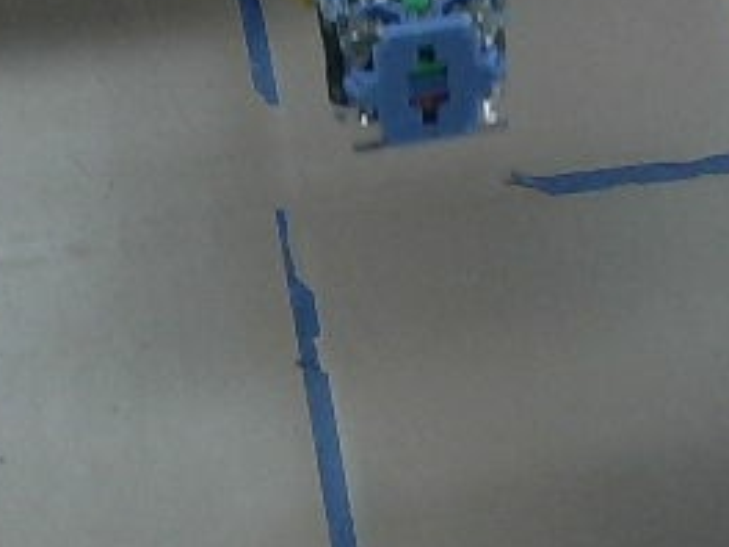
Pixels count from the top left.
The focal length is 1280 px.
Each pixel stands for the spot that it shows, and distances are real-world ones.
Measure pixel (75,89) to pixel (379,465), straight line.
~215 mm.
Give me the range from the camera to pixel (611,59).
~597 mm.
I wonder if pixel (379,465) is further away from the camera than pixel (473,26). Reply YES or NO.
YES.
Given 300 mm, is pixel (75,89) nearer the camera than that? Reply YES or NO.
NO.
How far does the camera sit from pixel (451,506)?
~513 mm.
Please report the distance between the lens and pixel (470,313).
~544 mm.
